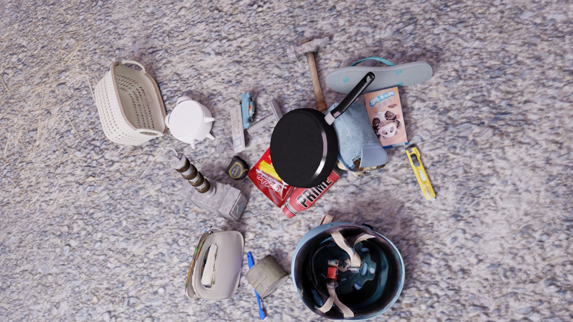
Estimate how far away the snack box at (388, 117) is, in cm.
106.4
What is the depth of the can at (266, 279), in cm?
107.2
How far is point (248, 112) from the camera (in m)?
1.18
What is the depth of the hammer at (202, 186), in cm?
105.2
